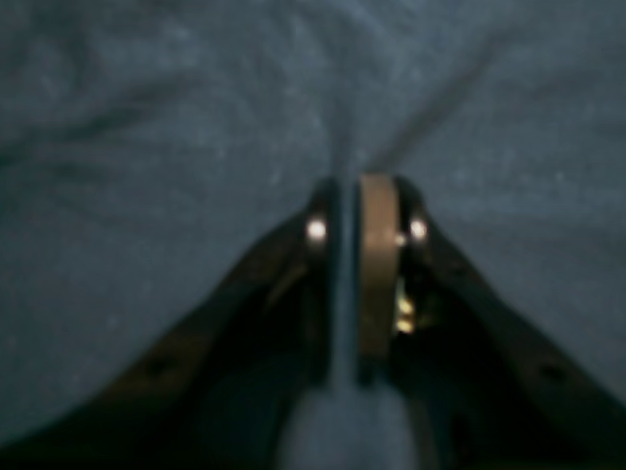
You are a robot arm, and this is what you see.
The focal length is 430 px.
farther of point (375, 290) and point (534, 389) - Point (375, 290)
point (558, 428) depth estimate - 0.052 m
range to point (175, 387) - 0.061 m
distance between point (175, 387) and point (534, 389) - 0.050 m
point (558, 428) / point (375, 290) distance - 0.047 m
